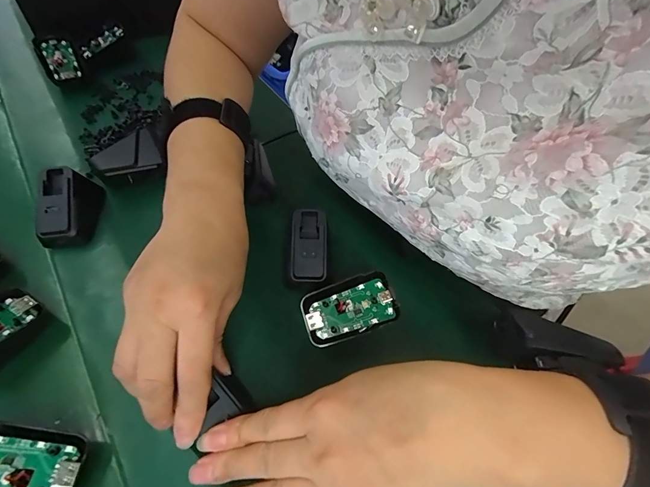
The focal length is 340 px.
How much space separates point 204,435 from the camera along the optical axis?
19.6 centimetres

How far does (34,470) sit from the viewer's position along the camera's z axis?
18.9cm

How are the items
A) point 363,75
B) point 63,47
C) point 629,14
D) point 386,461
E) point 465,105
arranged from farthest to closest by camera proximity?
point 63,47 → point 363,75 → point 465,105 → point 386,461 → point 629,14

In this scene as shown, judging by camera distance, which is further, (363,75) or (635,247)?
(363,75)

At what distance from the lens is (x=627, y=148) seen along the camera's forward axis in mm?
125

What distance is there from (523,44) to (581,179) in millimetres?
60

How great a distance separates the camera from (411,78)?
7.36 inches

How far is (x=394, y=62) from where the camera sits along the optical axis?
0.619 feet

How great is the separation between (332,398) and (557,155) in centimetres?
14.7

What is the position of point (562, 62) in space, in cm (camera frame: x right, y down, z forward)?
(9.2, -7.0, 13.7)

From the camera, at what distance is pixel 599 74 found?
0.445 ft

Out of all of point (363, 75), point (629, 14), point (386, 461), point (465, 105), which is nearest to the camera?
point (629, 14)

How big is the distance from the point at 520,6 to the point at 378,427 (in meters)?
0.18

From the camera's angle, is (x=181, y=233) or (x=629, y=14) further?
(x=181, y=233)

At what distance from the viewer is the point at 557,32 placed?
134 millimetres

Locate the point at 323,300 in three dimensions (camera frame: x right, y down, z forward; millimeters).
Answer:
(-2, 45, 264)

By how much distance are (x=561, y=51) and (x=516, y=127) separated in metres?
0.03

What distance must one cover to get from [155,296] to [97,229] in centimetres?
17.2

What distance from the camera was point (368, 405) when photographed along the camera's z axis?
6.47 inches

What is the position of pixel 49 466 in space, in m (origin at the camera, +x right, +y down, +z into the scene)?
(-0.164, 0.133, 0.193)

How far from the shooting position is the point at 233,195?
0.23m

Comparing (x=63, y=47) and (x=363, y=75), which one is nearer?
(x=363, y=75)

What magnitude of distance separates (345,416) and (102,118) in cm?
42.0
